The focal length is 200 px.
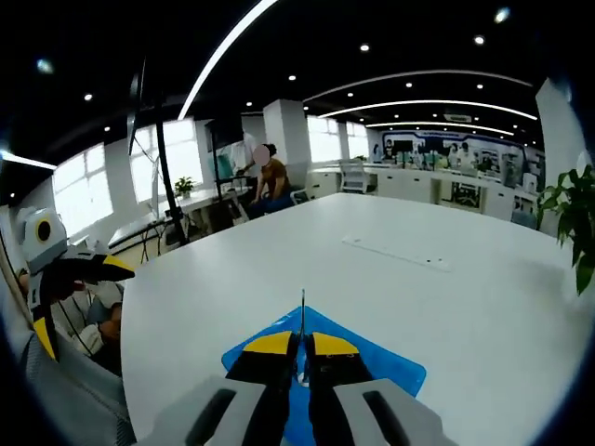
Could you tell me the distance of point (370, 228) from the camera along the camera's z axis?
0.588 m

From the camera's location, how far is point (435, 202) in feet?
7.630

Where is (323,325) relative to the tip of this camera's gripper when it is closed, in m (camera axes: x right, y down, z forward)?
(0.022, 0.038, 0.082)

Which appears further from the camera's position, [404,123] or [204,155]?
[404,123]

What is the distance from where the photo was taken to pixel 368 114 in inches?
189.00

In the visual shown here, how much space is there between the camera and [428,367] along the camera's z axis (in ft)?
0.520

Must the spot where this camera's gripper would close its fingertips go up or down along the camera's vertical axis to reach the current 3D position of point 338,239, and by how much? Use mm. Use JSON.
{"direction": "up", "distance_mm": 60}

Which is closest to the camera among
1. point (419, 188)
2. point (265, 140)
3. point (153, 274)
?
point (153, 274)

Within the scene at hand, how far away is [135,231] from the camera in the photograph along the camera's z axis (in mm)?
537

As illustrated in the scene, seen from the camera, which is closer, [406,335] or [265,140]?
[406,335]

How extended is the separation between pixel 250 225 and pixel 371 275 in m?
0.536

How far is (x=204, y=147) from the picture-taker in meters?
3.677

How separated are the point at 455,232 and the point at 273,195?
1863 mm

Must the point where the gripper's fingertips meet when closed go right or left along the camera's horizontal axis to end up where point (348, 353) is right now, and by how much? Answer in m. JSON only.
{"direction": "right", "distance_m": 0.018}

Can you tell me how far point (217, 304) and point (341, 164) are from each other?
2.918 meters

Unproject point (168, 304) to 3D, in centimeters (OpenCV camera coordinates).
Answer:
(-27.3, 13.7, 32.5)

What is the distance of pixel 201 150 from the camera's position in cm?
366.0

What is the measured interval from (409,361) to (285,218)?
69.0 centimetres

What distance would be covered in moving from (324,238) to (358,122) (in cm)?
643.3

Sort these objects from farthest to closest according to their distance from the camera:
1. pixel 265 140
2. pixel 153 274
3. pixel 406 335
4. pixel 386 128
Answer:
pixel 386 128 > pixel 265 140 > pixel 153 274 > pixel 406 335

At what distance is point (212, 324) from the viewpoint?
0.276 m

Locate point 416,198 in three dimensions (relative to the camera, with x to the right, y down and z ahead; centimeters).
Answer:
(148.5, -51.7, 216.0)

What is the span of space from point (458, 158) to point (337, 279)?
5.365 metres

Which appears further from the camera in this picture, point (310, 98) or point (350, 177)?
point (310, 98)

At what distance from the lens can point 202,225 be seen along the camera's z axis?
8.557ft

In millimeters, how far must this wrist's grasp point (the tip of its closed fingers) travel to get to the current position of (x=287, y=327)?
101

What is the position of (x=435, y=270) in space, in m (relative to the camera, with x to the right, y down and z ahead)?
(0.279, 0.066, 0.331)
